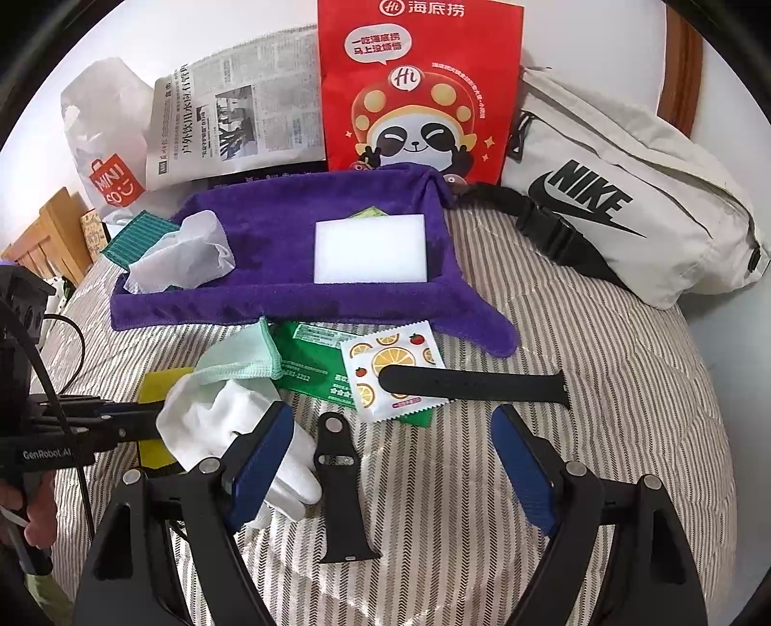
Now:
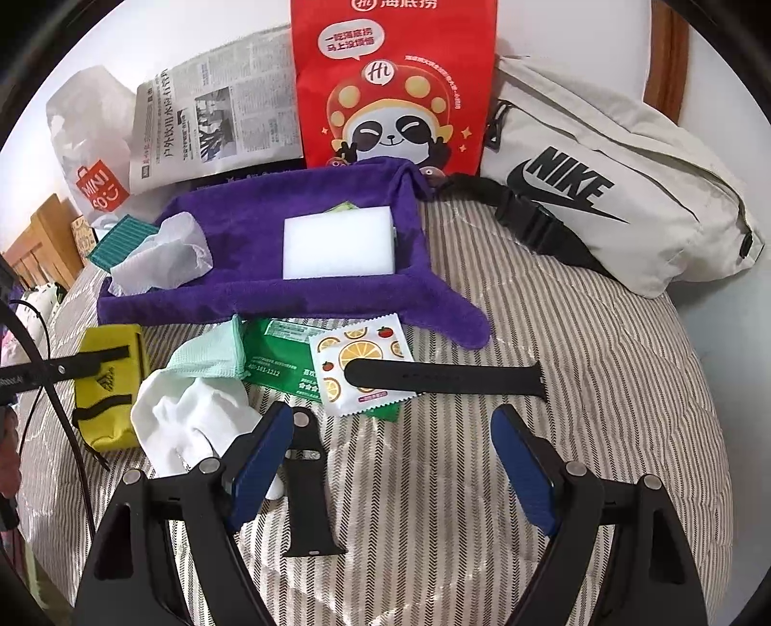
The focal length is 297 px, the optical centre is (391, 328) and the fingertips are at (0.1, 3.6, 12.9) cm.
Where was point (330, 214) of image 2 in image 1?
[363, 219]
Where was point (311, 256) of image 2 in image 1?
[344, 262]
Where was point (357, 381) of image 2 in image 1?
[390, 387]
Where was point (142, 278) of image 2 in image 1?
[161, 276]
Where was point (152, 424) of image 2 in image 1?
[181, 429]
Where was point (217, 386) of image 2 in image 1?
[253, 388]
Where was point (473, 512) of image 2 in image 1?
[503, 515]
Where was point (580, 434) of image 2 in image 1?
[600, 440]
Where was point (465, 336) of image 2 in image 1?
[493, 345]
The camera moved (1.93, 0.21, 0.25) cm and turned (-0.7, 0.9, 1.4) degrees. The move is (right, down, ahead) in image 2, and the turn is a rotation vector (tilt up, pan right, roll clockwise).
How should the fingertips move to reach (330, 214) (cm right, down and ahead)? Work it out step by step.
In image 1: (363, 219)
Lens distortion: too large to triangulate
Estimated depth ≈ 20.0 cm
Right of the camera ≈ -4.5 cm
Down from the camera ≈ -8.2 cm
From the fingertips = (right, down, depth) - fingertips = (-4.5, -8.2, 20.0) - (0.1, 3.6, 12.9) = (-4.6, -11.8, 7.1) cm
Would closing now pinch that exact spot? no
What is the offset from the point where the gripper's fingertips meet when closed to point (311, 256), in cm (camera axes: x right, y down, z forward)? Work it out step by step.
In image 1: (344, 262)
Lens distortion: too large to triangulate
Estimated depth ≈ 20.0 cm
Right of the camera ≈ -5.7 cm
Down from the camera ≈ -5.1 cm
From the fingertips = (right, down, depth) - fingertips = (-5.7, -5.1, 20.0) - (0.1, 3.6, 12.9) = (-5.8, -8.7, 7.1) cm
Would closing now pinch that exact spot? no
